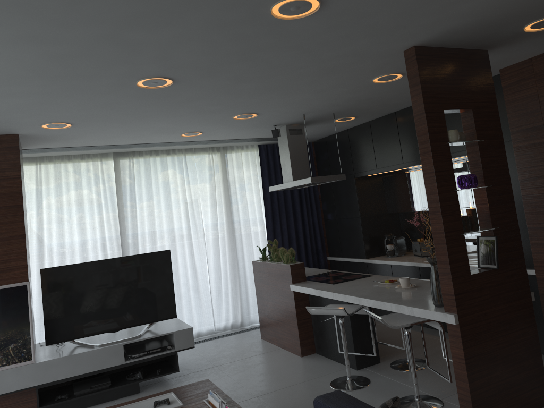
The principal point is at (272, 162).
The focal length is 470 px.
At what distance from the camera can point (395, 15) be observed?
2624mm

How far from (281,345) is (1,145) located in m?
3.57

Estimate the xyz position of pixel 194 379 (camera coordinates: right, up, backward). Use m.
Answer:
(-0.77, -2.16, -4.66)

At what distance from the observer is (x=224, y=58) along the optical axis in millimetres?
2974

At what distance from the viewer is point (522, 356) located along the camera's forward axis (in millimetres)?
3202

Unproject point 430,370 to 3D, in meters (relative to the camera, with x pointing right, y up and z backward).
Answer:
(1.39, -1.84, -4.13)

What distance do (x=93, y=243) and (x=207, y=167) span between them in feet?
5.95

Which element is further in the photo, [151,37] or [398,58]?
[398,58]

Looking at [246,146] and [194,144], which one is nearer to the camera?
[194,144]

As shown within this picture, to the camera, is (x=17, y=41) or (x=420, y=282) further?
(x=420, y=282)

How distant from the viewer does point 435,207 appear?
312cm

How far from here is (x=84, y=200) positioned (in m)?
5.94

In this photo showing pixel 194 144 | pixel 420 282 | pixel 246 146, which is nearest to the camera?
pixel 420 282

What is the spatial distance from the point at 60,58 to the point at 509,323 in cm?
331

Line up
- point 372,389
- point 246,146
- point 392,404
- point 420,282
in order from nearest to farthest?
point 392,404 < point 372,389 < point 420,282 < point 246,146

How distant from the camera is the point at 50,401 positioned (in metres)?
4.16

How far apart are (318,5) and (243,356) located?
4136 millimetres

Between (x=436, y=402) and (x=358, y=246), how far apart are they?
10.00ft

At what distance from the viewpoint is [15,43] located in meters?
2.36

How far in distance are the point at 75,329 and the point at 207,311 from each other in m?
2.20

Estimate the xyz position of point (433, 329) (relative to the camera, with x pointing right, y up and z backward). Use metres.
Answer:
(1.83, -1.90, -5.33)

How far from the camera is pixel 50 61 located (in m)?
2.66

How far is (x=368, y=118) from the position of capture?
5.90 m
